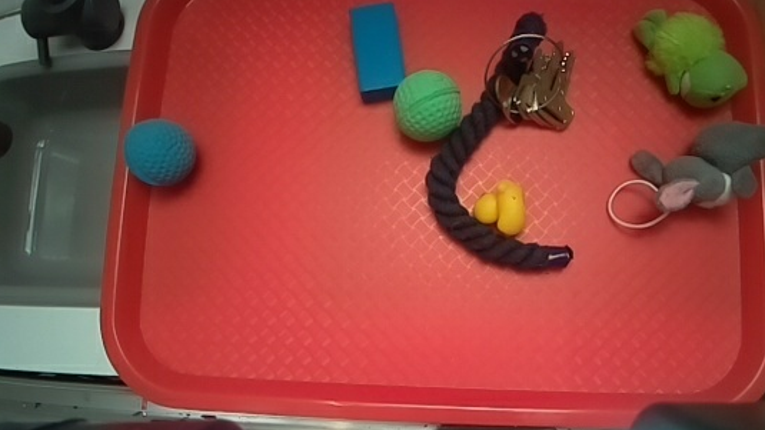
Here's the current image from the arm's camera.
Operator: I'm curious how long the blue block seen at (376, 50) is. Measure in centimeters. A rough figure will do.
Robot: Somewhere around 6cm.
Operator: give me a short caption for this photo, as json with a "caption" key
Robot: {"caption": "toys, keys and a rope scattered on a red tray by a sink"}
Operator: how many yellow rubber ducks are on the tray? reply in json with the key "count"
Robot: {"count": 1}
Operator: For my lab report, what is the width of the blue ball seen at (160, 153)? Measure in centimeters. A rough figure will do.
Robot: Looks like 4cm.
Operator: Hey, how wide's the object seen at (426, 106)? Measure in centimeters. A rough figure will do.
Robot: Roughly 4cm.
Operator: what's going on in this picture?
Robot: a red tray next to a sink holds a bunch of small things, including textured balls, a blue block, a dark rope, some keys, a yellow rubber duck and a couple of plush toys.
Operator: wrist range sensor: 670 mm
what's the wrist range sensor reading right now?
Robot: the wrist range sensor reads 670 mm.
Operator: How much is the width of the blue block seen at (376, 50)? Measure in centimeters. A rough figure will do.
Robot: Approximately 3cm.
